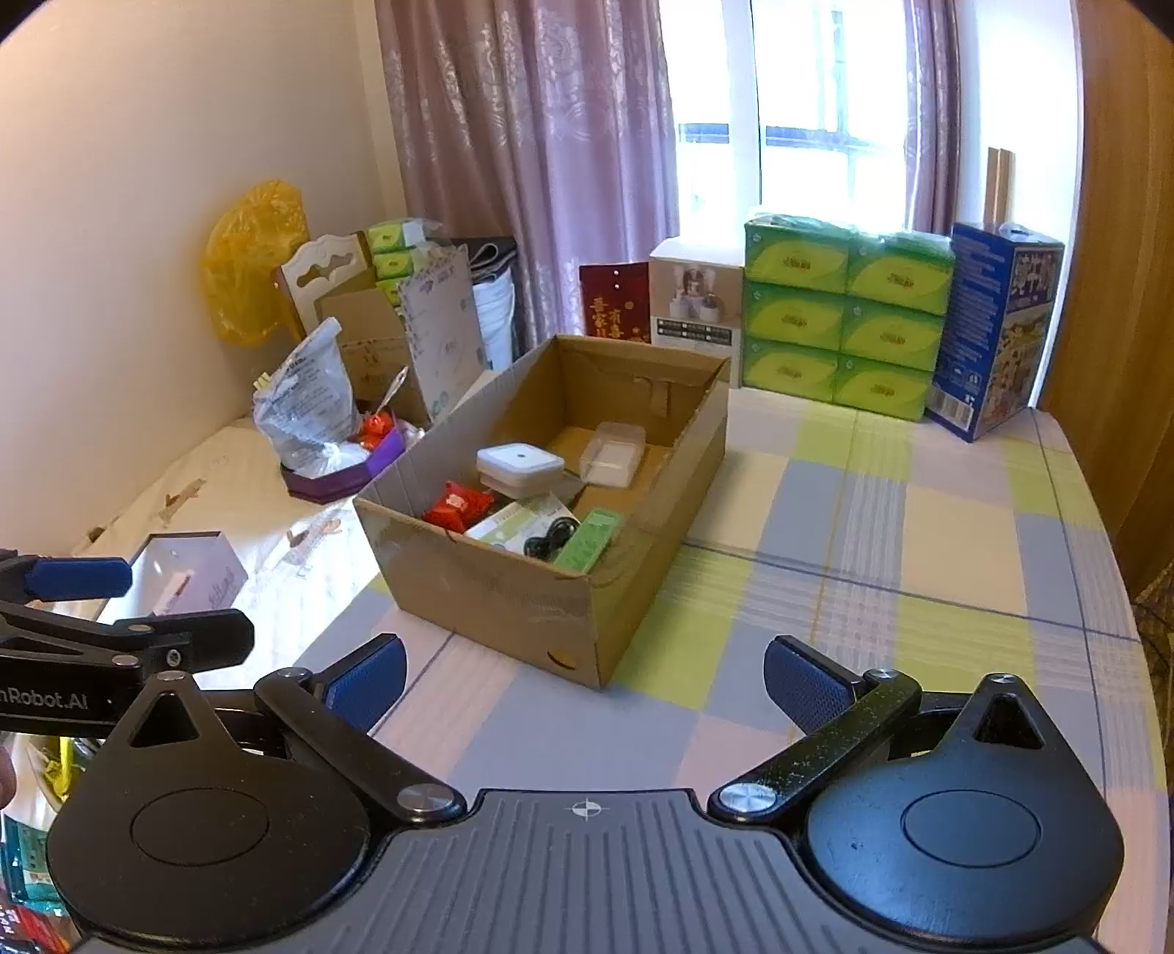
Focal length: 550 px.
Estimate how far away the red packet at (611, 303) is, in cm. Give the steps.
Physical size ≈ 9.2 cm
Opposite edges: (583, 304), (649, 302)
Size in pixels = √((649 − 583)² + (304 − 302)²) = 66 px
Distance = focal length × physical size ÷ size in pixels = 550 × 9.2 ÷ 66 = 76.7 cm
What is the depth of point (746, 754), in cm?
34.9
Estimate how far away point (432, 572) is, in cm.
40.2
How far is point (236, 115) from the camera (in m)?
1.106
